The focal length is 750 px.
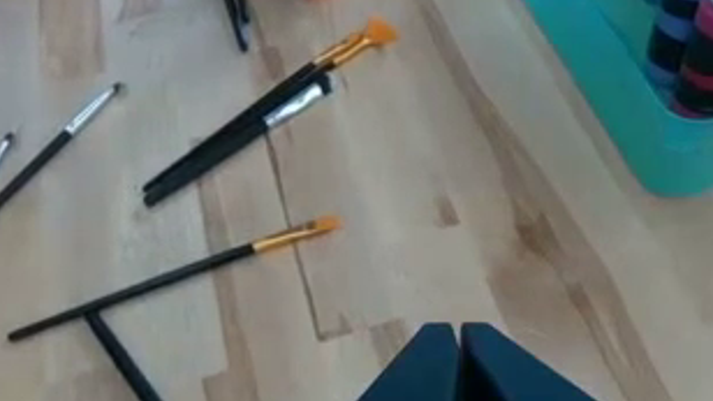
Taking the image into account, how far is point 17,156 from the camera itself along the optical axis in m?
0.457

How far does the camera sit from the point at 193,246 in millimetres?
401

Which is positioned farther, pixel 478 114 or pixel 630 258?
pixel 478 114

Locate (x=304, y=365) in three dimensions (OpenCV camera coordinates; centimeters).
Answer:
(-2.4, 7.7, 34.9)

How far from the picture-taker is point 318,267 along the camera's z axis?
0.383m

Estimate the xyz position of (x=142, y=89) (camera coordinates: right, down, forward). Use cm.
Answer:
(-13.3, -6.9, 48.2)

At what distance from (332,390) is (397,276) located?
0.067 metres

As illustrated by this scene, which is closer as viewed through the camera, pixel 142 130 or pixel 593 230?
pixel 593 230

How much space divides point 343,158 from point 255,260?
7.9 centimetres

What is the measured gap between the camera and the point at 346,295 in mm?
370

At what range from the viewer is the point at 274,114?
1.477 feet

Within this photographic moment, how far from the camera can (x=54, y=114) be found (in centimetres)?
47.5

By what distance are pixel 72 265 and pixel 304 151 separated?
0.454 feet

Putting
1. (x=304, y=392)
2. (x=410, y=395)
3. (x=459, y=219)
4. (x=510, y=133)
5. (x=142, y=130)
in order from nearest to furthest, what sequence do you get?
(x=410, y=395) → (x=304, y=392) → (x=459, y=219) → (x=510, y=133) → (x=142, y=130)

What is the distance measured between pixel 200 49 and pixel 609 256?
29.0 centimetres

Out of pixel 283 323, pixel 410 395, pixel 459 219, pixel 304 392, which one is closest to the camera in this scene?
pixel 410 395

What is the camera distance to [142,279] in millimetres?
390

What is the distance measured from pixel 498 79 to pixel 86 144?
0.817ft

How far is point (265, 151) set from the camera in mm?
437

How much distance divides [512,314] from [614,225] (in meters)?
0.075

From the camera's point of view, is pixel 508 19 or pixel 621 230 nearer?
pixel 621 230

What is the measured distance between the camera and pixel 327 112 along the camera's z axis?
0.451 m

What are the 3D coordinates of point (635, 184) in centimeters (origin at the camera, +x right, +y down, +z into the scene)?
(14.9, -0.9, 39.5)
